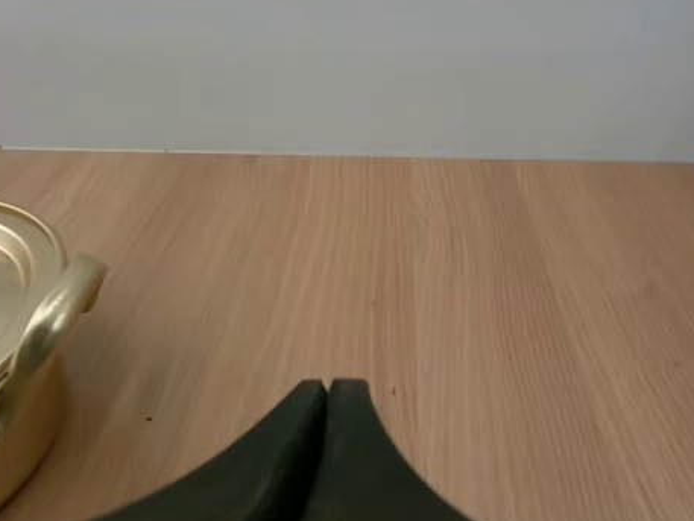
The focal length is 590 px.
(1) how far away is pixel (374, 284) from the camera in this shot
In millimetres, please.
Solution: About 353 millimetres
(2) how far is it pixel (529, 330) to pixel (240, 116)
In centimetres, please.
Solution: About 29.1 centimetres
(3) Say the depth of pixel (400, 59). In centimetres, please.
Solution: About 44.1 centimetres
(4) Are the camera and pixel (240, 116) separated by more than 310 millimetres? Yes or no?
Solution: Yes
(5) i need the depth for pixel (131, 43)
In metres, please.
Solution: About 0.449 metres
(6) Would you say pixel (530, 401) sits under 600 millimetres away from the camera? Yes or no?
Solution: Yes
